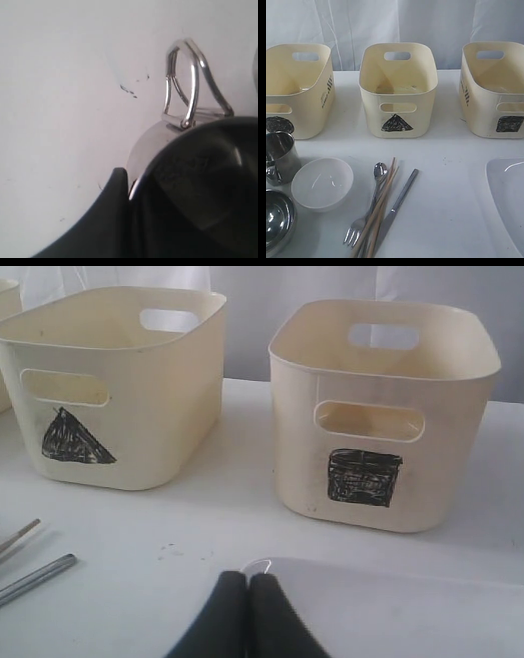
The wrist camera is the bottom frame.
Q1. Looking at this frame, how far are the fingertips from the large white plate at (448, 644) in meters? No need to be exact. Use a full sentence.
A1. The straight-line distance between the gripper tips and the large white plate at (448, 644) is 0.26 m.

